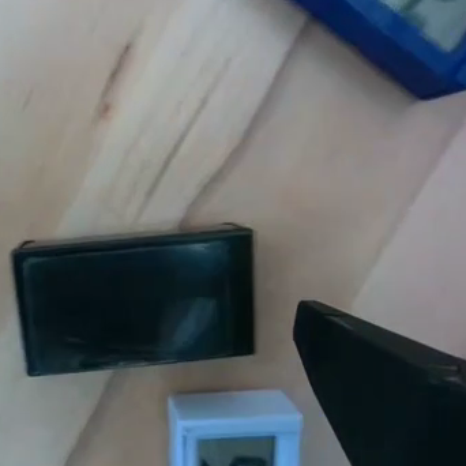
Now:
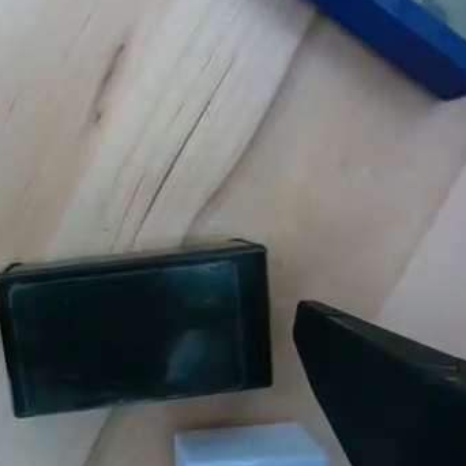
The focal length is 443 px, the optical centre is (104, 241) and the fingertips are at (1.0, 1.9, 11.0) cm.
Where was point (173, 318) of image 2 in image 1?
[168, 292]
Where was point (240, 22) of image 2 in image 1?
[239, 26]
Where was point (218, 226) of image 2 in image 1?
[212, 210]
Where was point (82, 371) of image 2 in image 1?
[87, 336]
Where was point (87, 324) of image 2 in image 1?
[93, 295]
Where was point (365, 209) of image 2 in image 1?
[347, 198]
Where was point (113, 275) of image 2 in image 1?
[117, 252]
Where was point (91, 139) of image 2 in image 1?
[99, 130]
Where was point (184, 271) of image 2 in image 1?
[180, 250]
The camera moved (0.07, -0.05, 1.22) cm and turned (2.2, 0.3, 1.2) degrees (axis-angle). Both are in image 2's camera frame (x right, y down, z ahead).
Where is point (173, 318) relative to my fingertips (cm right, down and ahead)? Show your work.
In image 1: (168, 292)
Lens distortion: small
Without the rotation = (168, 292) rotated by (-2.2, -0.3, -1.2) degrees = (167, 308)
Parallax in y = 308 - 318 = -10 px
Pixels from centre = 308 - 241 = 67 px
Depth = (focal length * move down - pixels from centre * move ahead) / parallax = (443 * (-0.05) - 67 * 1.22) / (-10) = (-22.15 - 81.74) / (-10) = -103.89 / (-10) = 10.4 cm
Right of the camera = (x - centre x) * depth / focal length = (173 - 104) * 10.4 / 443 = 1.6 cm
Down from the camera = (y - centre y) * depth / focal length = (318 - 241) * 10.4 / 443 = 1.8 cm
Offset = (right, down, depth) - fingertips = (1.6, 1.8, 10.4) - (1.0, 1.9, 11.0) = (0.6, -0.1, -0.6) cm
Between the fingers? yes
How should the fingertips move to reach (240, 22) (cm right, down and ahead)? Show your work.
In image 1: (239, 26)
Lens distortion: small
Without the rotation = (239, 26) rotated by (-2.2, -0.3, -1.2) degrees = (230, 44)
Parallax in y = 44 - 22 = 22 px
Pixels from centre = 44 - 241 = -197 px
Depth = (focal length * move down - pixels from centre * move ahead) / parallax = (443 * (-0.05) - (-197) * 1.22) / 22 = (-22.15 - (-240.34)) / 22 = 218.19 / 22 = 9.9 cm
Right of the camera = (x - centre x) * depth / focal length = (240 - 104) * 9.9 / 443 = 3.0 cm
Down from the camera = (y - centre y) * depth / focal length = (22 - 241) * 9.9 / 443 = -4.9 cm
Offset = (right, down, depth) - fingertips = (3.0, -4.9, 9.9) - (1.0, 1.9, 11.0) = (2.0, -6.8, -1.1) cm
Between the fingers? no
